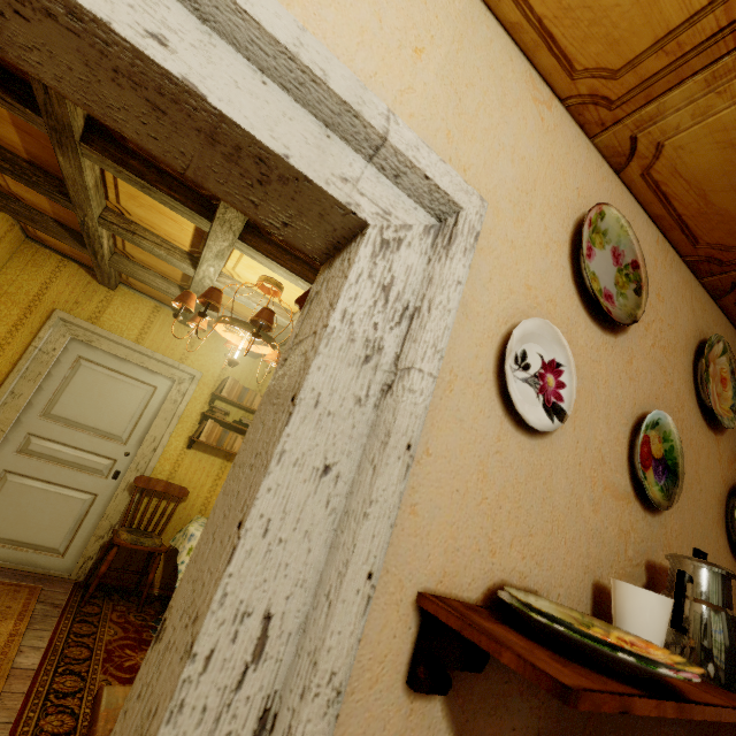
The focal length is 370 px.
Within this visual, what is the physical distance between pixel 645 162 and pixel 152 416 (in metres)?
4.65

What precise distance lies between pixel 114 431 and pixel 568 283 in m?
4.53

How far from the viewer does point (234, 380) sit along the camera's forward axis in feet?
14.4

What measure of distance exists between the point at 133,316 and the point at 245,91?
432cm

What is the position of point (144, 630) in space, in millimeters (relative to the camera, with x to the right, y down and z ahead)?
(-1937, 2276, 3188)

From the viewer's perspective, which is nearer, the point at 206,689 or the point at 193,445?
the point at 206,689

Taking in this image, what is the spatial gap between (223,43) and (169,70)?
11 centimetres

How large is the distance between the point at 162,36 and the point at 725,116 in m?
1.39

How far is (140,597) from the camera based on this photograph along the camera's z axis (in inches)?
148

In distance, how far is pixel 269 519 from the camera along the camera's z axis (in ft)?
1.75

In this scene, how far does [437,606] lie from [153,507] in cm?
438

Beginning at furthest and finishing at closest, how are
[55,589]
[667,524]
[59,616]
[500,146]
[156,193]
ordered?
[55,589] > [59,616] > [156,193] > [667,524] > [500,146]

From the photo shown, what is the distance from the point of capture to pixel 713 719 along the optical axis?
58cm

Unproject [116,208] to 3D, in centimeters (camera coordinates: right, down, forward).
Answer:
(-180, -114, 263)

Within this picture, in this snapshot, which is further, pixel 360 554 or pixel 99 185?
pixel 99 185

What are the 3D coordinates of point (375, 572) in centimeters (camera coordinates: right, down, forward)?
(1, 31, 55)

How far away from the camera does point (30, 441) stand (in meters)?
3.63

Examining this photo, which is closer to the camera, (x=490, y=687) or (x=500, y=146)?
(x=490, y=687)

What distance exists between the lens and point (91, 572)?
140 inches

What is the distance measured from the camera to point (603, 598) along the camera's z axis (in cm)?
94

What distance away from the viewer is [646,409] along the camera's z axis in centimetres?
118

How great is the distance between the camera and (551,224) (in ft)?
3.33

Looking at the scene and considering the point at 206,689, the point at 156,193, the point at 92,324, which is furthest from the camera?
the point at 92,324
